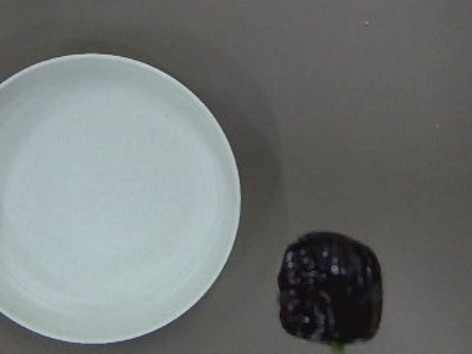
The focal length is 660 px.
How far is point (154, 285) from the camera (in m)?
0.47
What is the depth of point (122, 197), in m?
0.47
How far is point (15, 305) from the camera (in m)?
0.45
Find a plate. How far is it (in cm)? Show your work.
Position in the image: (92, 188)
Endpoints: (91, 55), (91, 343)
Apparent size = 343 - 55 = 288 px
Actual size ~ 19.8 cm
Distance = focal length * actual size / apparent size = 660 * 19.8 / 288 = 45.4 cm
